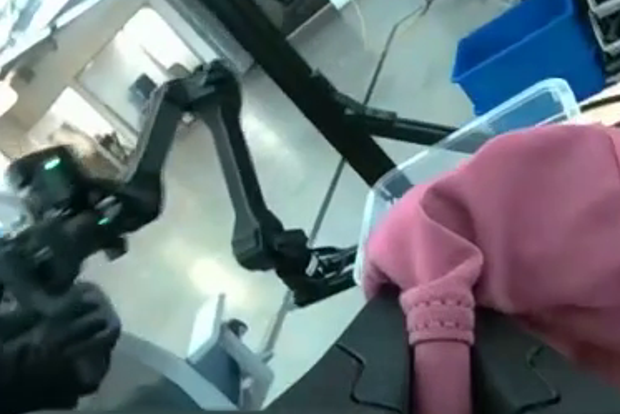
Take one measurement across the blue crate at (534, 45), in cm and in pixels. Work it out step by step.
True span ~ 52.8 cm
Edge pixels: (465, 94), (589, 30)
Span in the image = sqrt((589 - 465)**2 + (94 - 30)**2) = 140 px
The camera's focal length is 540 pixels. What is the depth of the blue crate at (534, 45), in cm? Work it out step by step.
Depth = focal length * true span / span in the image = 540 * 52.8 / 140 = 203.7 cm
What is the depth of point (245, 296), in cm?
313.5
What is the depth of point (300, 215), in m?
3.44
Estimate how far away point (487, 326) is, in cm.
8.1
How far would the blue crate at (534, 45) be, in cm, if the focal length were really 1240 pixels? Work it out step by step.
Depth = focal length * true span / span in the image = 1240 * 52.8 / 140 = 467.7 cm
